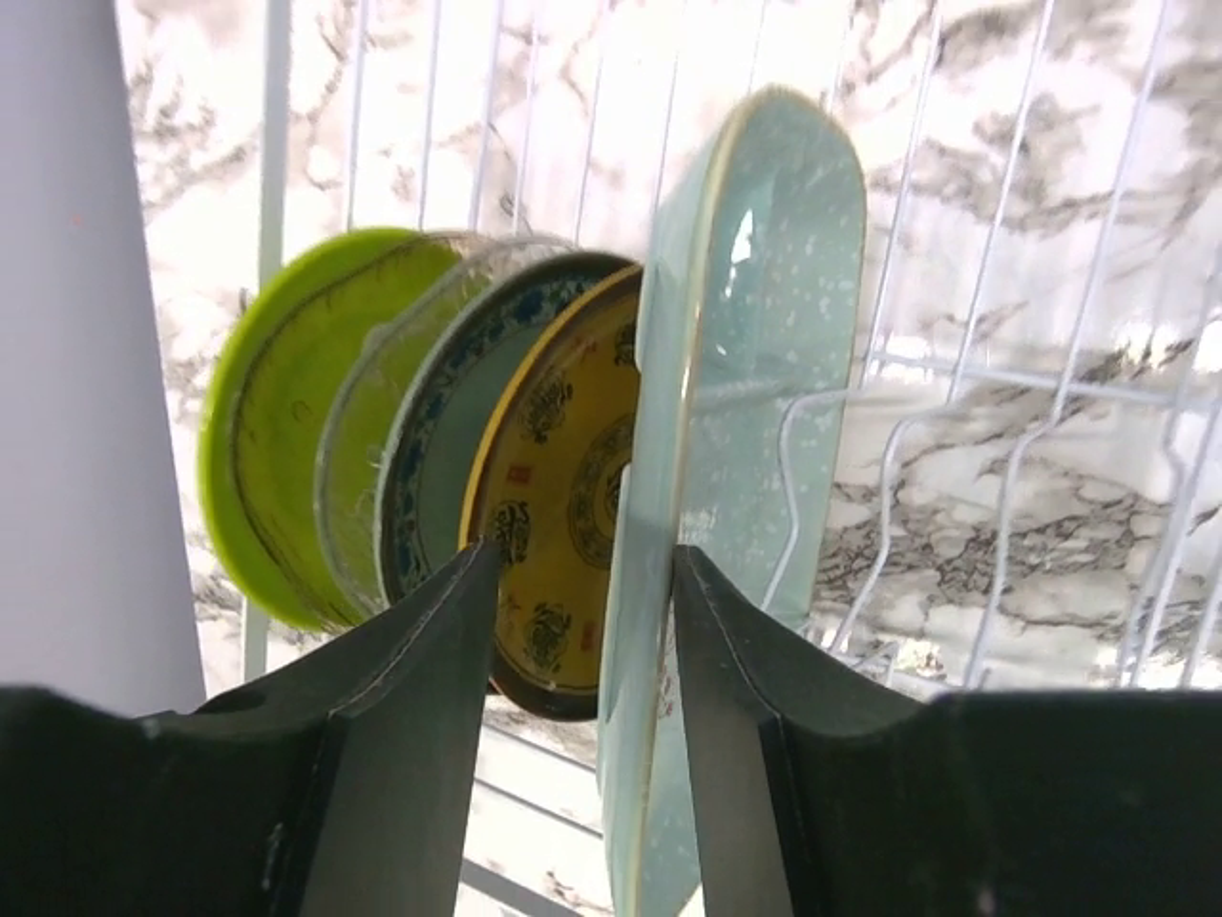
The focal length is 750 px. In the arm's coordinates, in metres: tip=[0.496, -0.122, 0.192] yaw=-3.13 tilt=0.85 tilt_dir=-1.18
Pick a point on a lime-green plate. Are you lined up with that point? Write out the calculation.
Lime-green plate: at (291, 352)
Spot straight below the gripper: (763, 472)
Offset right in the image ≈ -0.130 m
Offset up in the image ≈ 0.047 m
Image right, in the arm's axes = (cos(yaw), sin(yaw)) = (cos(-3.13), sin(-3.13)) = (-1.000, -0.012)
Image up, in the arm's axes = (-sin(yaw), cos(yaw)) = (0.012, -1.000)
Move = offset right × image right + offset up × image up = -0.130 × (-1.000, -0.012) + 0.047 × (0.012, -1.000) = (0.131, -0.045) m
Target = tip + move = (0.496, -0.122) + (0.131, -0.045) = (0.627, -0.167) m
Distance to move = √(0.131² + (-0.045)²) = 0.139 m
Lined up (within 0.02 m)? 0.139 ≥ 0.02, so no
